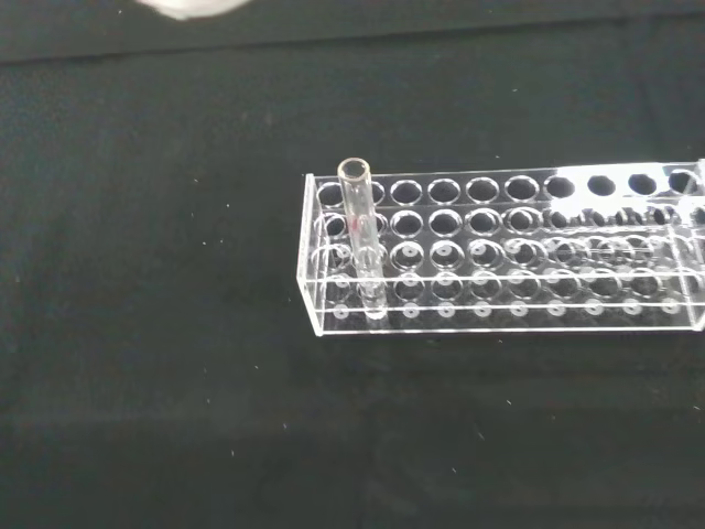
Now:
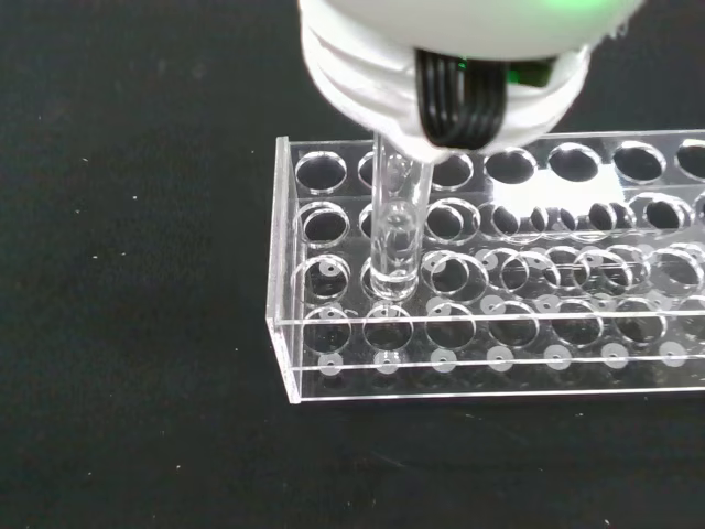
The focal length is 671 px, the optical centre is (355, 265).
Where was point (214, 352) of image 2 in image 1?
[276, 301]
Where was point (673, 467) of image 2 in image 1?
[550, 375]
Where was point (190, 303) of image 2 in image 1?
[262, 272]
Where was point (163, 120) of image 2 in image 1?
[245, 153]
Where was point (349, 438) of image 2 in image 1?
[356, 352]
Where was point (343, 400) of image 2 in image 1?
[350, 334]
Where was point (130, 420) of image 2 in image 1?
[227, 339]
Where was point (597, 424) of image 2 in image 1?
[507, 349]
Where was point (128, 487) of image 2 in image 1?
[227, 375]
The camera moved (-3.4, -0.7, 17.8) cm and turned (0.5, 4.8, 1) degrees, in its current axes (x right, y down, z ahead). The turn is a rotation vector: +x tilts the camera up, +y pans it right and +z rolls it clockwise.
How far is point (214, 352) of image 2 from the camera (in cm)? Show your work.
Match in image 1: (276, 301)
Lens distortion: small
Corrected for the turn = (276, 301) rotated by (-0.5, -4.8, -1) degrees = (219, 309)
Parallax in y = 309 − 352 = -43 px
Pixels from centre = 309 − 265 = 44 px
Depth = (focal length × move down − pixels from centre × move ahead) ÷ parallax = (671 × (-0.7) − 44 × 17.8) ÷ (-43) = (-469.7 − 783.2) ÷ (-43) = -1252.9 ÷ (-43) = 29.1 cm
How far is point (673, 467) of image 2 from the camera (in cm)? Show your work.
Match in image 1: (550, 375)
Lens distortion: small
Corrected for the turn = (550, 375) rotated by (-0.5, -4.8, -1) degrees = (492, 376)
Parallax in x = 492 − 673 = -181 px
Pixels from centre = 492 − 355 = 137 px
Depth = (focal length × move right − pixels from centre × move ahead) ÷ parallax = (671 × (-3.4) − 137 × 17.8) ÷ (-181) = (-2281.4 − 2438.6) ÷ (-181) = -4720 ÷ (-181) = 26.1 cm
